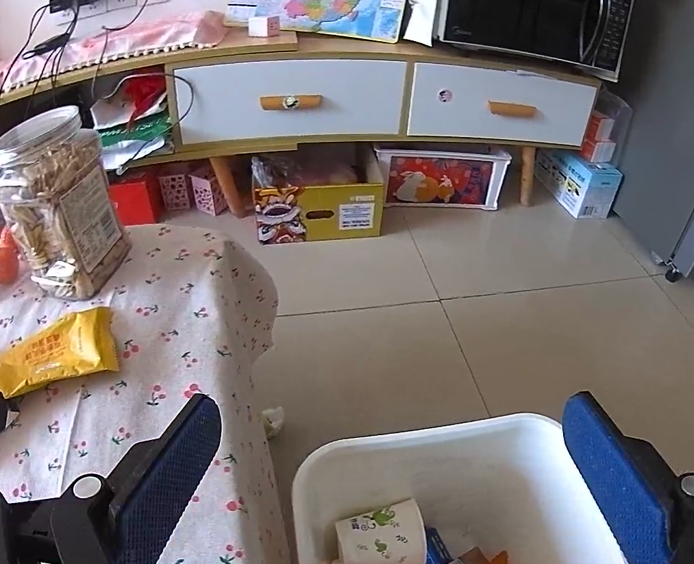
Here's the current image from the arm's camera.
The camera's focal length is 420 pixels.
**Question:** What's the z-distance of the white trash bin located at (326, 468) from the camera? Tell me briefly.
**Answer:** That's 289 millimeters.

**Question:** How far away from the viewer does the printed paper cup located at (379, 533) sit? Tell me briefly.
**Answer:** About 350 millimeters from the camera.

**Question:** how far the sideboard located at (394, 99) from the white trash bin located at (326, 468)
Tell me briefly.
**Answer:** Around 740 millimeters.

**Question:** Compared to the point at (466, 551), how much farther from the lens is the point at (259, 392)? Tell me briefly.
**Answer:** 203 millimeters behind.

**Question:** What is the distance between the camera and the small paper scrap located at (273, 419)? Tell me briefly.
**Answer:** Roughly 560 millimeters from the viewpoint.

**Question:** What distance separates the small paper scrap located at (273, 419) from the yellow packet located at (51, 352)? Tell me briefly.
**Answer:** Straight line: 348 millimeters.

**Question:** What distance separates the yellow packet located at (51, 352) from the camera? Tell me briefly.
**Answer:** The yellow packet located at (51, 352) sits about 265 millimeters away.

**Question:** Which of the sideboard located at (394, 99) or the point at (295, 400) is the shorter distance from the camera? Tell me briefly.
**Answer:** The closer one is the point at (295, 400).

